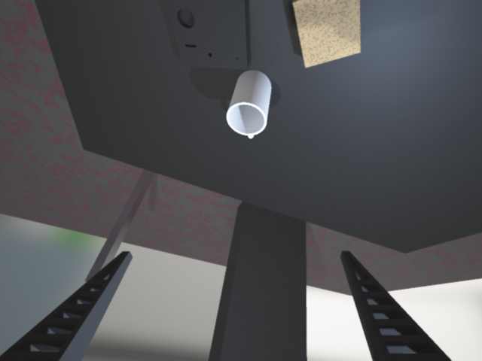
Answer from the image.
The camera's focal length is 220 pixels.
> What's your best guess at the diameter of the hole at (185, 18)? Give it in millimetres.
27
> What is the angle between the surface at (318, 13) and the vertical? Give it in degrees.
90
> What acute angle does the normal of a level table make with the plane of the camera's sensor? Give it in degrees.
35
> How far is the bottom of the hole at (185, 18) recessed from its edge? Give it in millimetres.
11
